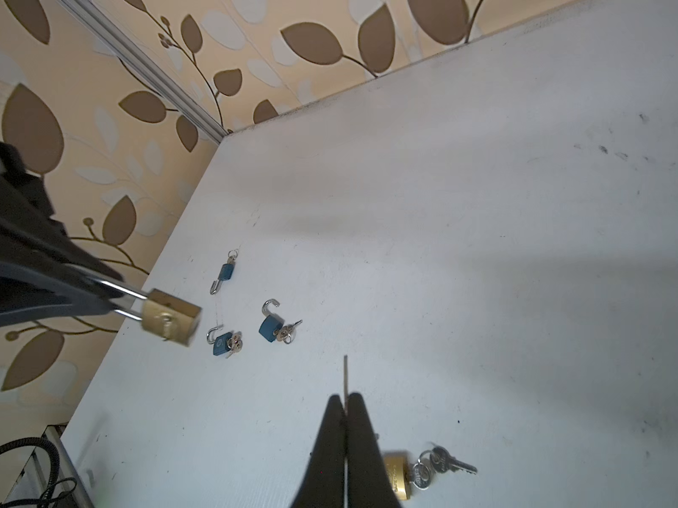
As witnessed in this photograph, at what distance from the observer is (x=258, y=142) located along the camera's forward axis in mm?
652

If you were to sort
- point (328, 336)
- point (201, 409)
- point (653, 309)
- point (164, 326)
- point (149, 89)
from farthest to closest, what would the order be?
point (149, 89), point (201, 409), point (328, 336), point (653, 309), point (164, 326)

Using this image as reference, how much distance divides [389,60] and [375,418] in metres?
0.521

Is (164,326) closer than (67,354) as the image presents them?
Yes

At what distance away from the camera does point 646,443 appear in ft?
0.536

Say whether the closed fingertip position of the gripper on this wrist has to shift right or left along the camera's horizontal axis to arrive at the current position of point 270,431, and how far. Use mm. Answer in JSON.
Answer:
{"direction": "left", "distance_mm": 74}

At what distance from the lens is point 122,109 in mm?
675

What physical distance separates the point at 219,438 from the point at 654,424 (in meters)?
0.388

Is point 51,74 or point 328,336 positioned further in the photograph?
point 51,74

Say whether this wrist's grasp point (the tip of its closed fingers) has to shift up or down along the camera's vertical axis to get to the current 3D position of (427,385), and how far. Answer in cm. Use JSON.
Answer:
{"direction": "down", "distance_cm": 5.6}

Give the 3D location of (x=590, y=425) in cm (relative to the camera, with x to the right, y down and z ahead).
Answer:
(16.0, 10.2, 17.9)

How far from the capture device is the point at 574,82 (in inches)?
11.20

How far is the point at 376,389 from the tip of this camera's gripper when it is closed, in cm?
18.5

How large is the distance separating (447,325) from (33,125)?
81.2 cm

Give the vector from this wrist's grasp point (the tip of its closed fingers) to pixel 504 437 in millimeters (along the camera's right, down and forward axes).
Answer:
(115, 73, 105)

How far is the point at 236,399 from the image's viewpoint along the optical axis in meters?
0.355

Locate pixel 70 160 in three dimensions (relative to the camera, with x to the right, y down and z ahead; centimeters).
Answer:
(-56.0, -18.5, 60.9)

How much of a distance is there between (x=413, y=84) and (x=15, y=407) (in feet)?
2.957

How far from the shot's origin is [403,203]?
34.1 centimetres

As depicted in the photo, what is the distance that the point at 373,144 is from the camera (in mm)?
420

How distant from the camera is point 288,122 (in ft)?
2.008

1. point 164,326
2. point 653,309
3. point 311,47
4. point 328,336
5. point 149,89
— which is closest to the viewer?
point 164,326

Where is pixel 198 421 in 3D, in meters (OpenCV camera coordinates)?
(-0.179, 0.200, 0.375)

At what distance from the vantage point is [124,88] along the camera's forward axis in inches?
26.65

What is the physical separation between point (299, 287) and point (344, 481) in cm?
32.0

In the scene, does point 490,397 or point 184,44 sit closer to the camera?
point 490,397

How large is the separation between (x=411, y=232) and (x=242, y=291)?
271mm
